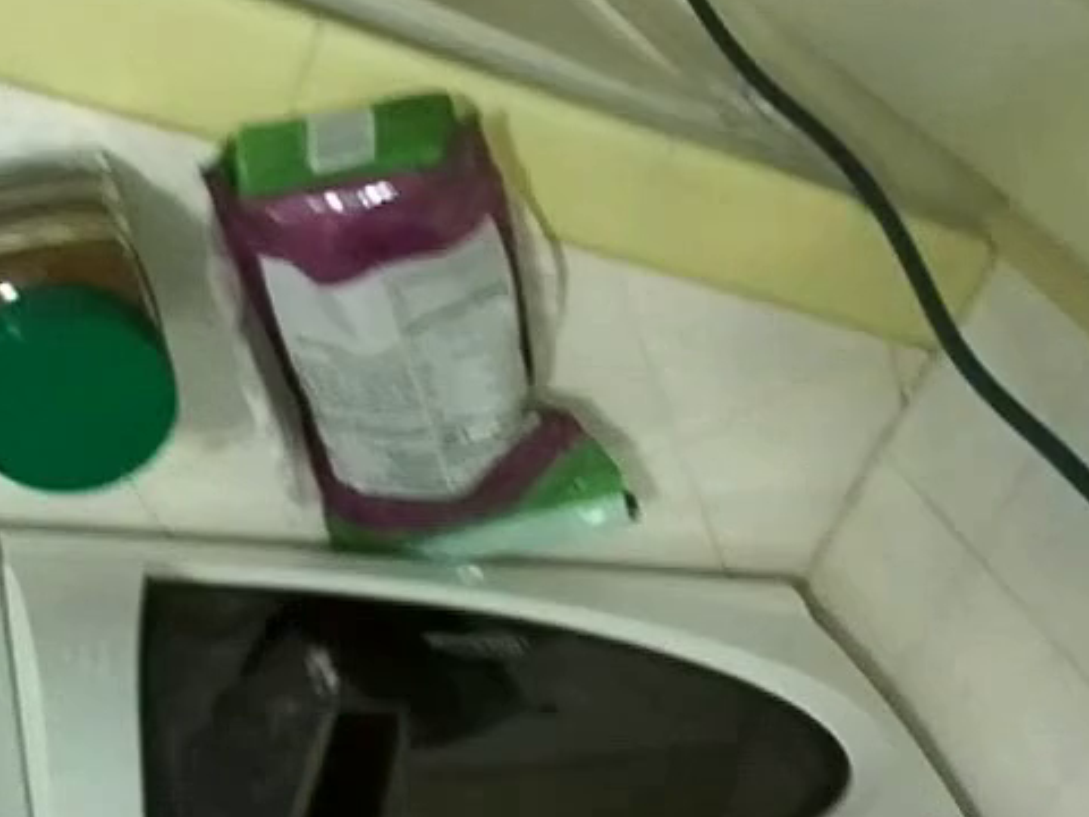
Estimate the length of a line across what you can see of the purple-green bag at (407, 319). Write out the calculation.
True size ≈ 19.0 cm
Edges: (328, 111), (490, 538)
Size in pixels = √((490 − 328)² + (538 − 111)²) = 457 px
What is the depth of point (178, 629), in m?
0.659
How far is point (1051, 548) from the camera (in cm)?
68.9
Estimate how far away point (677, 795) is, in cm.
67.8
